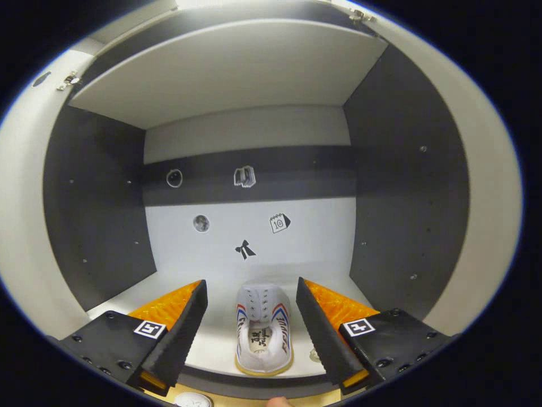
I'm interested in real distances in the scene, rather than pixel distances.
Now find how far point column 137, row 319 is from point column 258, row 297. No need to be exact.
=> 227 millimetres
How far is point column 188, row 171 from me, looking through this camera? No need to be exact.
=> It's about 356 millimetres away.
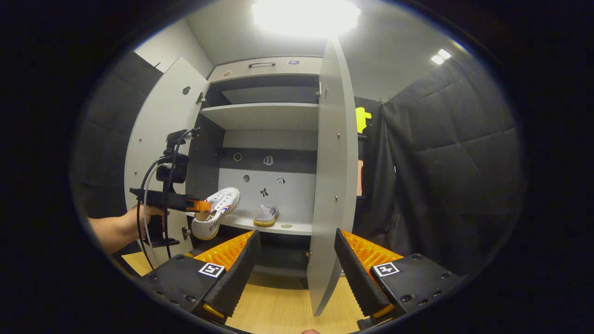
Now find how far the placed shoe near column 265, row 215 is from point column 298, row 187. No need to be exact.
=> 288 millimetres
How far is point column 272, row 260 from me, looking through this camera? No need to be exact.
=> It's about 473 millimetres away.
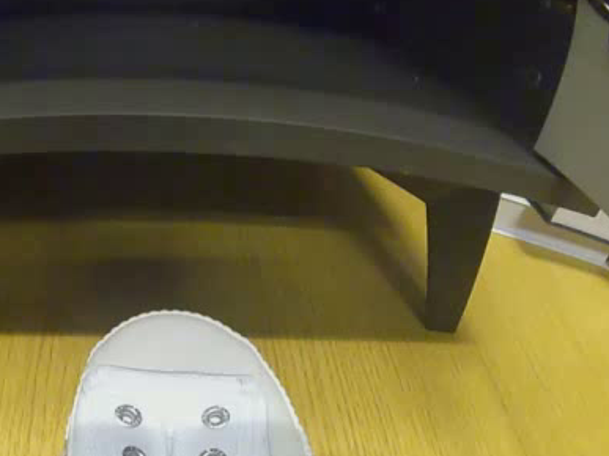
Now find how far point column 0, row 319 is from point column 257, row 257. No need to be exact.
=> 139 millimetres
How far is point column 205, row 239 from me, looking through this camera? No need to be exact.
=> It's about 277 millimetres away.
